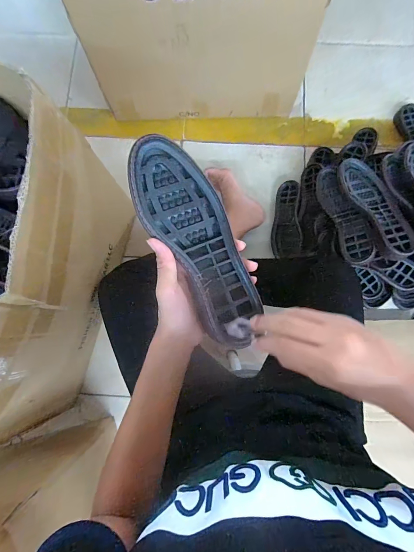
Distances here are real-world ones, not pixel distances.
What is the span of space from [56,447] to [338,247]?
0.909 m

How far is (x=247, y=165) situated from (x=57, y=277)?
70.3cm

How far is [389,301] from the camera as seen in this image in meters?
0.853

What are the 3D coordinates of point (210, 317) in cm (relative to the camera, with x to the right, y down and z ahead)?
(0.4, 4.7, 32.5)

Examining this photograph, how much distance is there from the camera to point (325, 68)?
99.7 cm

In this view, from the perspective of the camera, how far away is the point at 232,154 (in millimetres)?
926

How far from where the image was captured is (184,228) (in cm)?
33.7

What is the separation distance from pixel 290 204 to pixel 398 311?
0.445 metres

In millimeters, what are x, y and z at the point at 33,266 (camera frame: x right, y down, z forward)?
(-231, -13, 382)

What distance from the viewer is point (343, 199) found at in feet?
2.268

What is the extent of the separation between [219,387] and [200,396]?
31 mm

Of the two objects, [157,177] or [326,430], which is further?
[326,430]

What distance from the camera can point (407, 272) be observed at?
2.342 feet

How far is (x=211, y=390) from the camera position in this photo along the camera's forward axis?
0.423 m

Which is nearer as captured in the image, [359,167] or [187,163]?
[187,163]

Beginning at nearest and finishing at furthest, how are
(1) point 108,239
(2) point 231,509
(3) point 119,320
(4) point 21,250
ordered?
(2) point 231,509, (4) point 21,250, (3) point 119,320, (1) point 108,239

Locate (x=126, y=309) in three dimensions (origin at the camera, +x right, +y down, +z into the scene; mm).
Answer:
(-173, 73, 620)

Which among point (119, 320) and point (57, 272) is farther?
point (119, 320)

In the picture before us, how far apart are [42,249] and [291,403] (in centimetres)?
42.0

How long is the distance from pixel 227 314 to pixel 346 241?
494 mm

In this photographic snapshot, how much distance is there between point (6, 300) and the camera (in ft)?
1.143

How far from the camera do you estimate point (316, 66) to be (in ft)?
3.286

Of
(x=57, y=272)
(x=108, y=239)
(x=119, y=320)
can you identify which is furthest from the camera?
(x=108, y=239)
